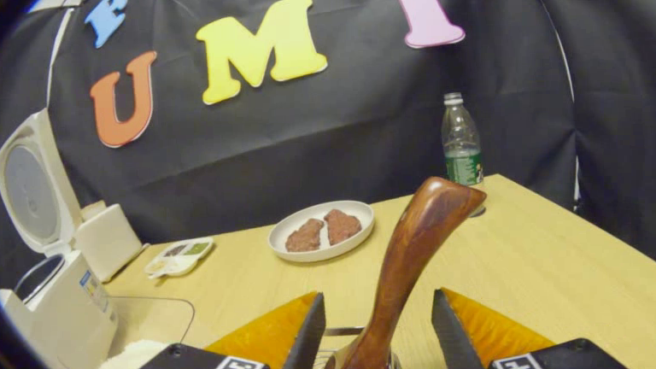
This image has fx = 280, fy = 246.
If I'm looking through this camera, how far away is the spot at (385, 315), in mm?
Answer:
About 109 mm from the camera.
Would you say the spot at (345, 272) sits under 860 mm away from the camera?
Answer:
yes
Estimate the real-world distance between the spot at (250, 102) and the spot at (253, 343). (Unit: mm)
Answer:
I'd say 674 mm.
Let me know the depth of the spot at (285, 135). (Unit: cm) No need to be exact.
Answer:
It's roughly 67 cm from the lens.
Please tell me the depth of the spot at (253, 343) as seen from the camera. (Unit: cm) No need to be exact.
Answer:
Close to 9 cm.
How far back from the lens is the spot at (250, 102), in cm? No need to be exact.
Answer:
About 66 cm.
